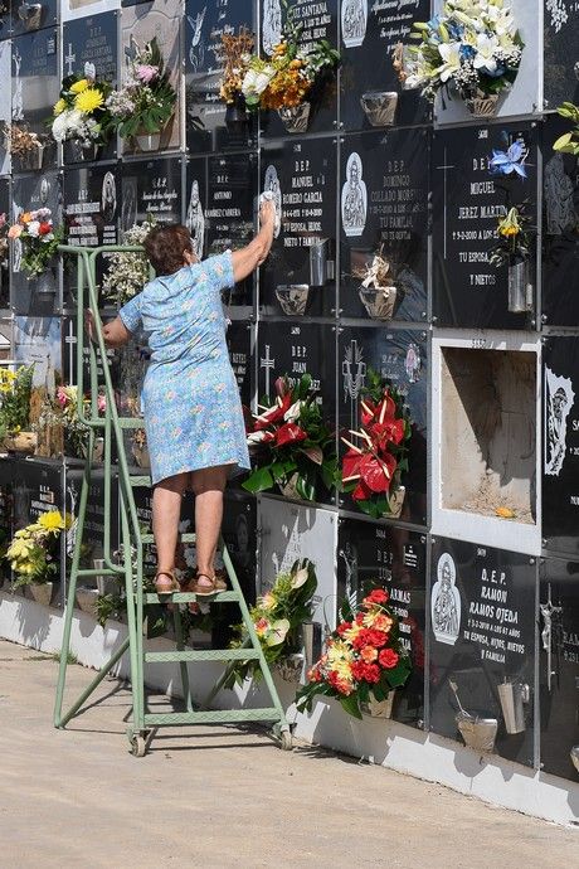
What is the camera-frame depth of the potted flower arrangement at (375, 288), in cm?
1156.8
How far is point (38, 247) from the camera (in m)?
15.92
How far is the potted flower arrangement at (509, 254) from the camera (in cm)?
1030.1
